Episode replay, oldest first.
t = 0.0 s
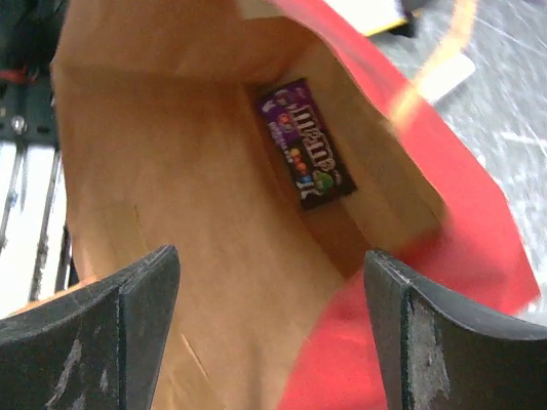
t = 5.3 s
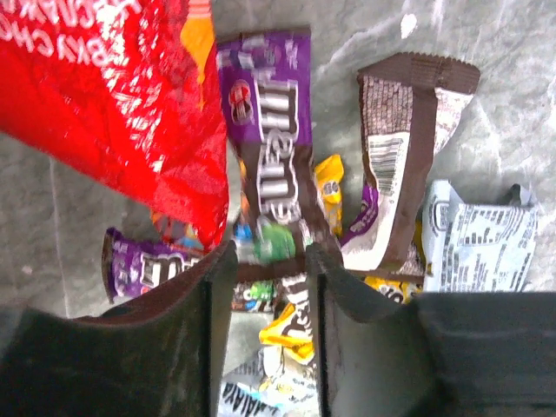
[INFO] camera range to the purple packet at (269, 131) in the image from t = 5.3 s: 6in.
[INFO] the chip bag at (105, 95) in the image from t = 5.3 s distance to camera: 4in.
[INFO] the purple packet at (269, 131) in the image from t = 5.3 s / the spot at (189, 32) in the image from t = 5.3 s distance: 2in.
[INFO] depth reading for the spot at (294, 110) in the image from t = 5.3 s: 6in.
